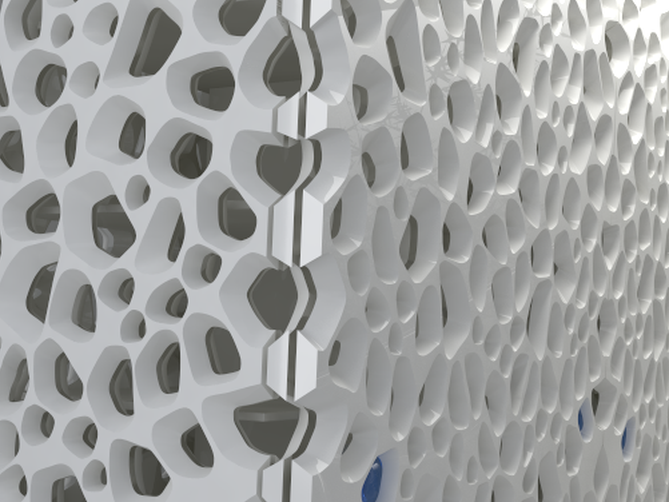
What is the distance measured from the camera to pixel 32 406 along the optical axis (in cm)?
280

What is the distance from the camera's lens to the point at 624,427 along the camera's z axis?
4389 millimetres

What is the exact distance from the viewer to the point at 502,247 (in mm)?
3352

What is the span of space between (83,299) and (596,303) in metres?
1.94

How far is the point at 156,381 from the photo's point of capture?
268 centimetres

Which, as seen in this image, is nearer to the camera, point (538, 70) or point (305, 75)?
point (305, 75)

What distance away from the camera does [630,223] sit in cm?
447

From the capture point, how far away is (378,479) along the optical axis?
270 cm

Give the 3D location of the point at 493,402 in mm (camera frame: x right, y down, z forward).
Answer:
(448, 430, 3365)

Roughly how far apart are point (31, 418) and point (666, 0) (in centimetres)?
325

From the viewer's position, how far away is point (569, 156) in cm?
381

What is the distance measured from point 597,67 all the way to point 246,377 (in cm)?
209

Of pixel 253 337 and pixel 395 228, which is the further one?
pixel 395 228

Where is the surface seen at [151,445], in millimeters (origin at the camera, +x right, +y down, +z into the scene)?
(-409, 434, 2611)

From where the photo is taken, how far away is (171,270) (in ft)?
8.60

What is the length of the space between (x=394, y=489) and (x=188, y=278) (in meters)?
0.69

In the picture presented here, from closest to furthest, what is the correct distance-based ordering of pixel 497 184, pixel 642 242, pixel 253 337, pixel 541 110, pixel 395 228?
pixel 253 337
pixel 395 228
pixel 497 184
pixel 541 110
pixel 642 242

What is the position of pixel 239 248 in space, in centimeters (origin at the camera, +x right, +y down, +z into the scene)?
(-20, 0, 254)

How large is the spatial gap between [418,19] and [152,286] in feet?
2.92

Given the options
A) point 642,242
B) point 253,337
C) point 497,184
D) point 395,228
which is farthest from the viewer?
point 642,242

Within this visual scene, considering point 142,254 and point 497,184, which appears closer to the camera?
point 142,254

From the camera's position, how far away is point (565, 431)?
12.5ft

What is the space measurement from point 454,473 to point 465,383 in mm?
235
